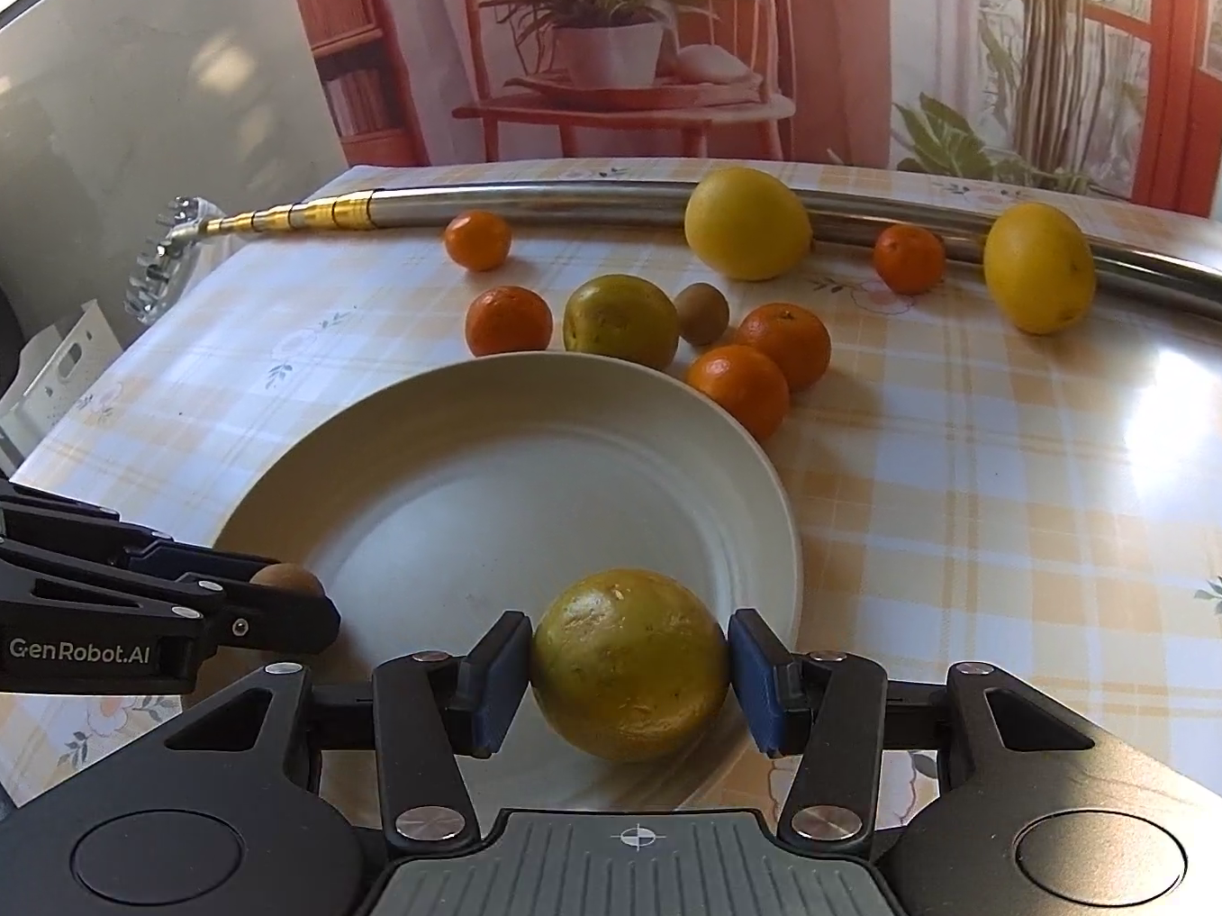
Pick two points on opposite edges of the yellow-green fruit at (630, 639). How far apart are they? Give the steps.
True span ≈ 4.0 cm
Edge pixels: (630, 568), (630, 763)
Apparent span = 763 − 568 = 195 px
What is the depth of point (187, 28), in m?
0.844
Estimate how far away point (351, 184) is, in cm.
56.6
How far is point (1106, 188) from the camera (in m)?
0.535
